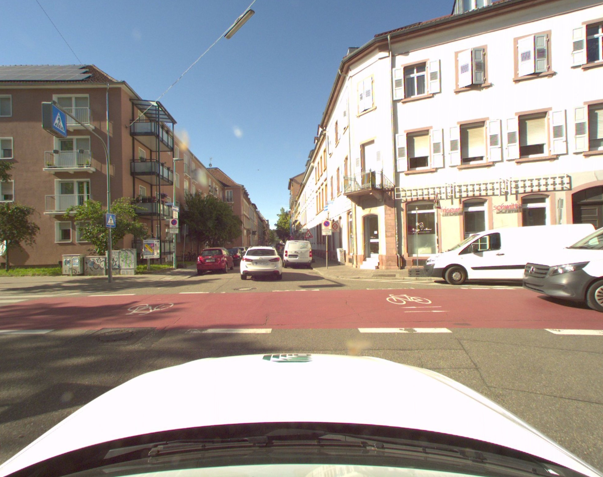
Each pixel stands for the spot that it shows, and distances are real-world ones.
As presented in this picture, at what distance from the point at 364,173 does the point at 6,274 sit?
822 inches

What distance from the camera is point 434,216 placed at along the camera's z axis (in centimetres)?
1553

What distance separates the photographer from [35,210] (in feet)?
60.5

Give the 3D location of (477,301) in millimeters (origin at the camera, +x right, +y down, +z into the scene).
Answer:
(4078, 1447, 7226)

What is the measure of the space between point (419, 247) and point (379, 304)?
9.96 metres

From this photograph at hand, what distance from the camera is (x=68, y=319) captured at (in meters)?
5.93

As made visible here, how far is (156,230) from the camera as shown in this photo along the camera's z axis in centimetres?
2518

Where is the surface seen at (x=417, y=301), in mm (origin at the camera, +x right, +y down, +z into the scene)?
(2751, 1488, 7312)

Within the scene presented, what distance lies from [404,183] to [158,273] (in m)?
14.2

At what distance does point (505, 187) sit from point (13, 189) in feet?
94.1

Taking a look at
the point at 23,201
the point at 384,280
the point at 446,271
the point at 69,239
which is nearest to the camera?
the point at 446,271

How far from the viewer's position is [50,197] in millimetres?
18584

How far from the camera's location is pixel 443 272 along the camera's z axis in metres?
10.9

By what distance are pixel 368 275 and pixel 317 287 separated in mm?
4494

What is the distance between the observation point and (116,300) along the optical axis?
8.01 m

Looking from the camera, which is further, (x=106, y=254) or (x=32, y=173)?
(x=32, y=173)

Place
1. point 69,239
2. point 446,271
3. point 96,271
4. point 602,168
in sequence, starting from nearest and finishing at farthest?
point 446,271 → point 602,168 → point 96,271 → point 69,239

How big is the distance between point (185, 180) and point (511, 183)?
2989 centimetres

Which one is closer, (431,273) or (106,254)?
(431,273)

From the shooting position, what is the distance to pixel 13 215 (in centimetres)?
1560

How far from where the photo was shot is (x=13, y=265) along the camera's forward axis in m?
18.3

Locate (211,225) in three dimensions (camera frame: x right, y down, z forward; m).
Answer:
(-8.56, -1.19, 27.64)

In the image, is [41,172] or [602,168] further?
[41,172]
